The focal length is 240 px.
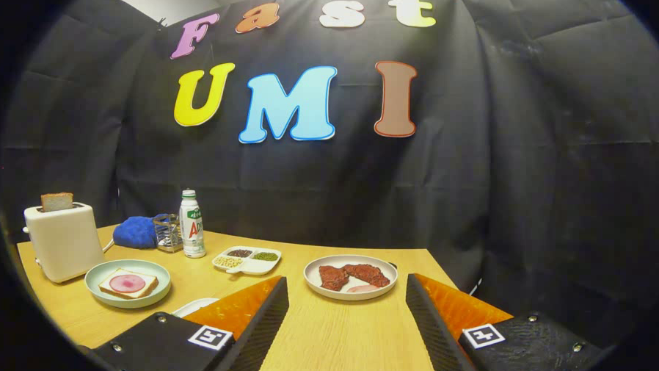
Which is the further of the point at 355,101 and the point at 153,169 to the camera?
the point at 153,169

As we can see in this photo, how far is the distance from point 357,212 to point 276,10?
924 mm

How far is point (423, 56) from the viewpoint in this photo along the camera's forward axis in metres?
0.551

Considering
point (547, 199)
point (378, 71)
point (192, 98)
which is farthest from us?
point (192, 98)

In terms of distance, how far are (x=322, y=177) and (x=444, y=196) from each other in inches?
13.45

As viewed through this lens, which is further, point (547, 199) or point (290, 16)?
point (290, 16)

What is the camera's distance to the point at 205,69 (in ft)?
2.497

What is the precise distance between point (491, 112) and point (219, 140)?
0.840 metres

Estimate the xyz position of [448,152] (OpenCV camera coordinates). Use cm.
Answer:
(31.9, -10.3, 58.6)

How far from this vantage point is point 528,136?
48.1 centimetres

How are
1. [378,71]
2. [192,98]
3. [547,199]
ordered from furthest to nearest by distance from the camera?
1. [192,98]
2. [378,71]
3. [547,199]

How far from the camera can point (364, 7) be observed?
58.6 cm

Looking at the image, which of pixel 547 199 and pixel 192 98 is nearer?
pixel 547 199

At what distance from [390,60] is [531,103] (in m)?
0.437

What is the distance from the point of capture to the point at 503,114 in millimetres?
509

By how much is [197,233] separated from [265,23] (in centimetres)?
86.1

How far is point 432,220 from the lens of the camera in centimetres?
60.9

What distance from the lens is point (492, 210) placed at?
0.558 metres

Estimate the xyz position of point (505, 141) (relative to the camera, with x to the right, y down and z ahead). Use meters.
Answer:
(0.482, -0.140, 0.522)

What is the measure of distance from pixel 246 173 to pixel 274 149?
122mm

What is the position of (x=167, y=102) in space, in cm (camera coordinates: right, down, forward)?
(-70.8, -40.2, 80.4)

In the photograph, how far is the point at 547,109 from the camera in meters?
0.432

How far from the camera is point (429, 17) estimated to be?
503 mm
